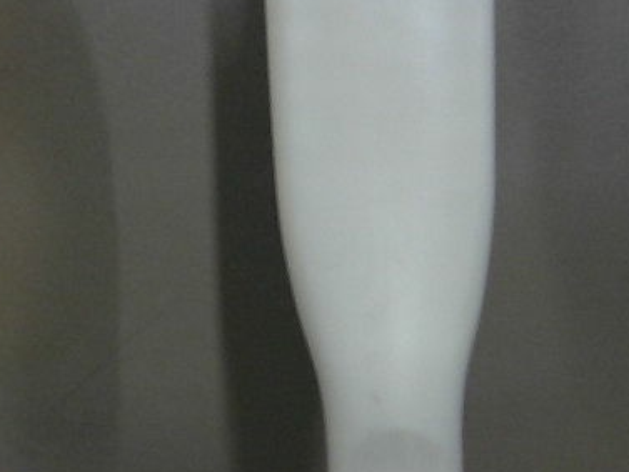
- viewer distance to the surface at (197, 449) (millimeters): 279
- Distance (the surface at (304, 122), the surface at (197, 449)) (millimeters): 182
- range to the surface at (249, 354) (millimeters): 270
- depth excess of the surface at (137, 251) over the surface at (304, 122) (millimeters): 134
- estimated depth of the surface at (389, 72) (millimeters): 123
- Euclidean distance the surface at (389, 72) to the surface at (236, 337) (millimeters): 162
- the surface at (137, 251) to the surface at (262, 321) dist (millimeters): 49
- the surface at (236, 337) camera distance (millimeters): 268
